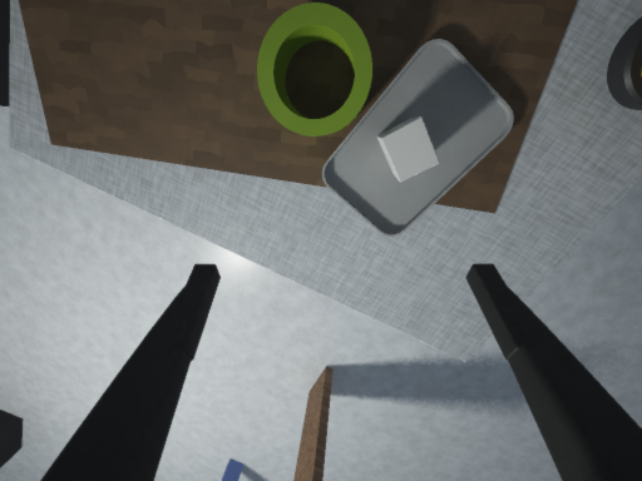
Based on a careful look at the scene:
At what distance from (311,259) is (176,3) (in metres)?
0.321

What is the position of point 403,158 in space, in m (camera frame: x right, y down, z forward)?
(0.079, -0.079, 0.269)

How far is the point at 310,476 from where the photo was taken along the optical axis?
1.040 meters

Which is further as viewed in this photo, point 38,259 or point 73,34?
point 38,259

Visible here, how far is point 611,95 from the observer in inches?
11.07

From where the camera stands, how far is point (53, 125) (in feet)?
1.165

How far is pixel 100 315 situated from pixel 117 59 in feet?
5.533

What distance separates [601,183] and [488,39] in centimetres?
20.3

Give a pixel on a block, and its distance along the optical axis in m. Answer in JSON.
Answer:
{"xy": [408, 148], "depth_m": 0.265}

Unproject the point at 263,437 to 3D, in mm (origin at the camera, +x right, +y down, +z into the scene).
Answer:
(-362, 1253, 1780)

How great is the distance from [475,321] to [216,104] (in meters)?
0.439

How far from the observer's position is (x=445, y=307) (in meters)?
0.391

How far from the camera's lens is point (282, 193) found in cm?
35.7

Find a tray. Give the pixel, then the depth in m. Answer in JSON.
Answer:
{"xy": [450, 123], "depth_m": 0.302}

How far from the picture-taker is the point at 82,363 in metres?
1.712

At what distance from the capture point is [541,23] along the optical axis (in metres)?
0.265

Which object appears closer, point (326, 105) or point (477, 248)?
point (326, 105)

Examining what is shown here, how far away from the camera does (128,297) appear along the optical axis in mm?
1476

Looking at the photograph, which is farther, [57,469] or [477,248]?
[477,248]
